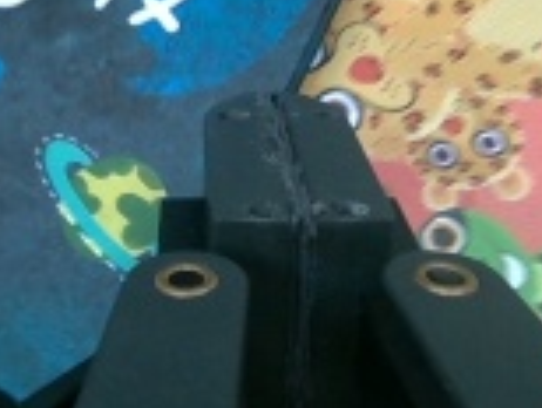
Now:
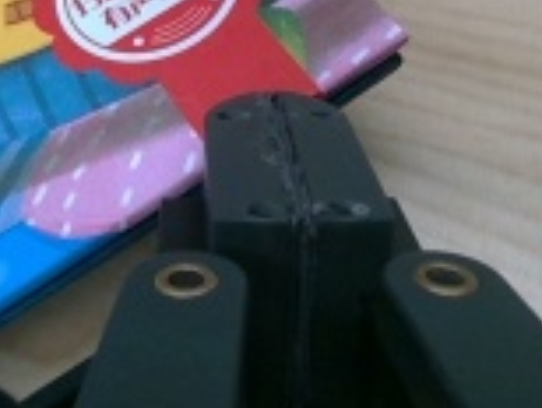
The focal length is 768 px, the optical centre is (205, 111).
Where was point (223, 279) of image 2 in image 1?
on the gripper
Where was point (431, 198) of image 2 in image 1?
out of view
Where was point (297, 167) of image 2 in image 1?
on the gripper
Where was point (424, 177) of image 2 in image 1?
out of view
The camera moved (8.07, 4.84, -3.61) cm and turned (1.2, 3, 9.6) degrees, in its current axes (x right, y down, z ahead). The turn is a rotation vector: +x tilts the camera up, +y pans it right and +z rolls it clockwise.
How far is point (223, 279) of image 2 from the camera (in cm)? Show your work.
Same point in image 1: it moves with the camera, so can't triangulate
Depth ≈ 6.7 cm
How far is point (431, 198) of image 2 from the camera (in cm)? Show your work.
Same point in image 1: out of view, so can't triangulate
Depth ≈ 12.6 cm
